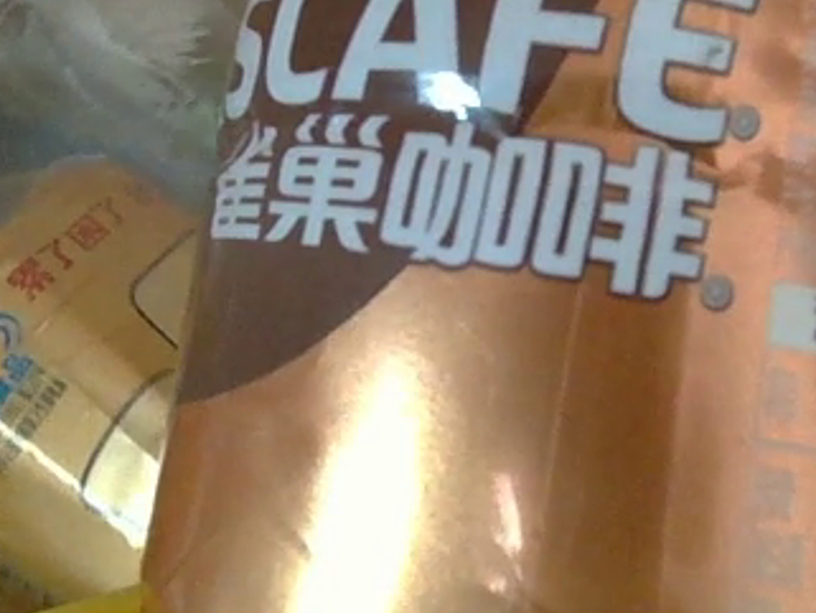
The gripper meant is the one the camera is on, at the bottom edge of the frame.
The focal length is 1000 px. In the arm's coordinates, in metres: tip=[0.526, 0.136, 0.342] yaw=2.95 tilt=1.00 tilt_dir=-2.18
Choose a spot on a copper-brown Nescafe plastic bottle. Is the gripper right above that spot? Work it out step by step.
Copper-brown Nescafe plastic bottle: pixel (578, 255)
Where the gripper would land: (501, 601)
Error right in the picture ≈ -0.021 m, ignoring height (the point only appears right of the landing spot because of the viewpoint)
Error up in the picture ≈ 0.015 m
Picture right, in the arm's axes = (cos(yaw), sin(yaw)) = (cos(2.95), sin(2.95)) = (-0.982, 0.190)
Picture up, in the arm's axes = (-sin(yaw), cos(yaw)) = (-0.190, -0.982)
Move = error right * picture right + error up * picture up = -0.021 * (-0.982, 0.190) + 0.015 * (-0.190, -0.982) = (0.018, -0.019) m
Target = tip + move = (0.526, 0.136) + (0.018, -0.019) = (0.544, 0.117) m
Length of the move = sqrt(0.018^2 + (-0.019)^2) = 0.026 m
Lined up (within 0.02 m)? 0.026 >= 0.02, so no
